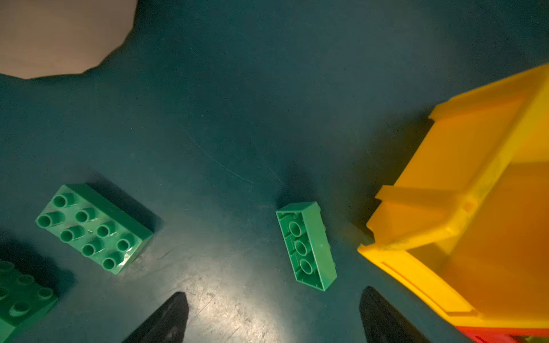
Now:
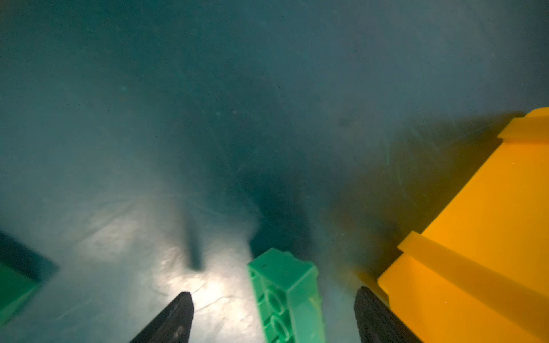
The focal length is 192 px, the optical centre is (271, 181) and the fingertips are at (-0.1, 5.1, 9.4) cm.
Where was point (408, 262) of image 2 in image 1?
[385, 206]
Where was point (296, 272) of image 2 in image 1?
[305, 204]
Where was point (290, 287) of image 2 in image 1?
[304, 209]
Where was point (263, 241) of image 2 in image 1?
[284, 199]
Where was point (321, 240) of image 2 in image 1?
[322, 197]
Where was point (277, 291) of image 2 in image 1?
[296, 217]
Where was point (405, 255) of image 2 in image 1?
[383, 202]
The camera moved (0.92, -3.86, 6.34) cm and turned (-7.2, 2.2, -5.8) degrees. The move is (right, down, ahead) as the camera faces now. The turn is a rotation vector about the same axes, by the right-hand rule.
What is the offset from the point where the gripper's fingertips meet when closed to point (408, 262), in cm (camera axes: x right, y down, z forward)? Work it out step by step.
Match in image 1: (385, 206)
Lens distortion: small
Without the rotation = (385, 206) rotated by (7.2, -2.2, 5.8) degrees = (372, 192)
Disparity in y = 192 − 262 = -70 px
Pixels from centre = 192 − 181 = 11 px
Depth = (focal length × move down − pixels from centre × move ahead) / disparity = (192 × (-3.86) − 11 × 6.34) / (-70) = (-741.12 − 69.74) / (-70) = -810.86 / (-70) = 11.6 cm
Right of the camera ≈ 8.3 cm
Down from the camera ≈ 4.6 cm
Offset = (right, down, depth) − fingertips = (8.3, 4.6, 11.6) − (-0.1, 5.1, 9.4) = (8.4, -0.5, 2.2) cm
Is that point where the fingertips would close? no
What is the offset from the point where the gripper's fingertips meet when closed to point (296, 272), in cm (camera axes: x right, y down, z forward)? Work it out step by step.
Match in image 1: (305, 204)
Lens distortion: small
Without the rotation = (305, 204) rotated by (7.2, -2.2, 5.8) degrees = (296, 183)
Disparity in y = 183 − 272 = -89 px
Pixels from centre = 183 − 181 = 2 px
Depth = (focal length × move down − pixels from centre × move ahead) / disparity = (192 × (-3.86) − 2 × 6.34) / (-89) = (-741.12 − 12.68) / (-89) = -753.8 / (-89) = 8.5 cm
Right of the camera ≈ 1.1 cm
Down from the camera ≈ 3.7 cm
Offset = (right, down, depth) − fingertips = (1.1, 3.7, 8.5) − (-0.1, 5.1, 9.4) = (1.2, -1.4, -0.9) cm
Is that point where the fingertips would close? maybe
